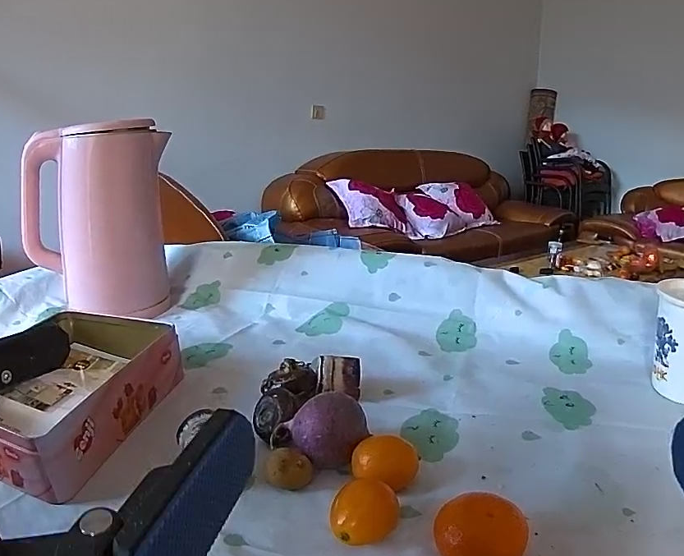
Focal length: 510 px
Give me the range from the camera to pixel (395, 117). Tell me briefly. By my estimate, pixel (395, 117) is 11.5 ft from the camera.
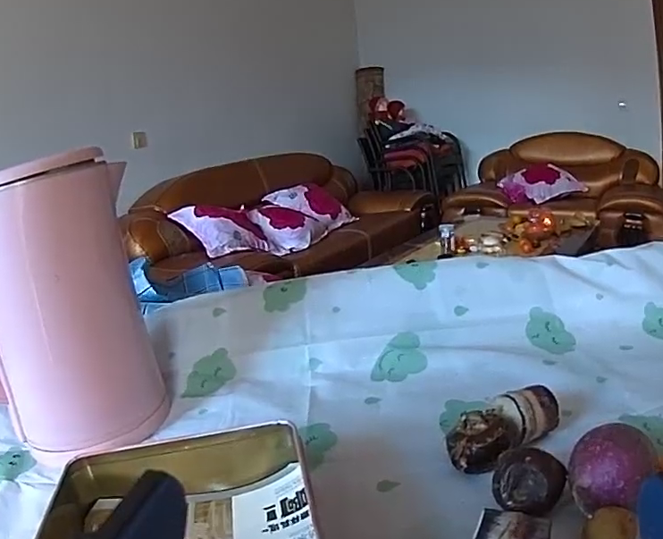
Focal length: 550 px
Give me the range from the camera to pixel (499, 68). Tell me briefly. By my estimate, pixel (499, 68) is 13.6 ft from the camera.
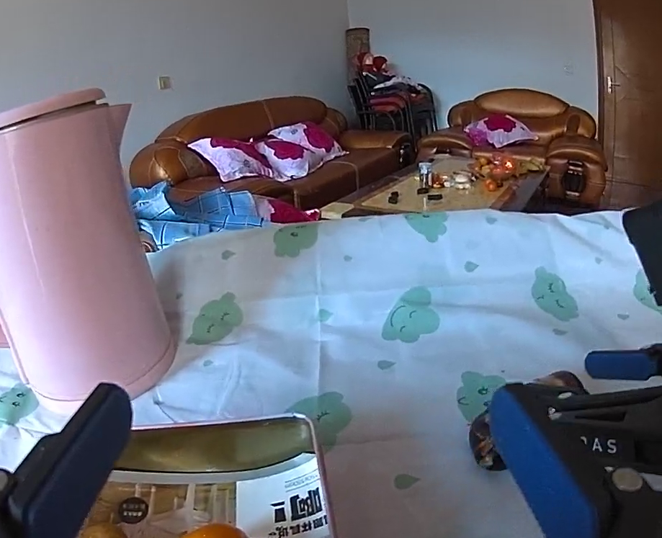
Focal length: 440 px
Give me the range from the camera to pixel (508, 288). Tell me briefly. By my estimate, pixel (508, 288) is 1.3 ft from the camera.
